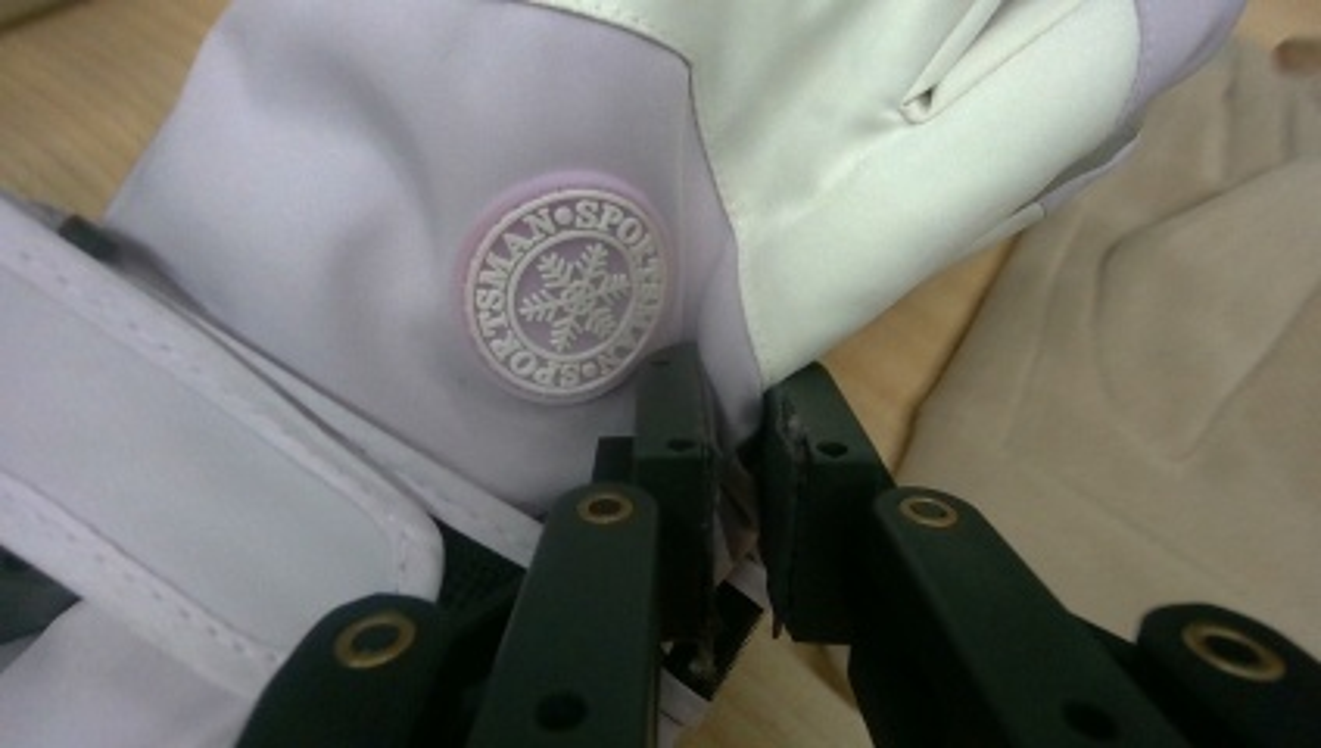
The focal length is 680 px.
estimated width of the round snowflake badge at [565, 272] (metres) ... 0.03
the round snowflake badge at [565, 272] distance to camera (metres) ... 0.09
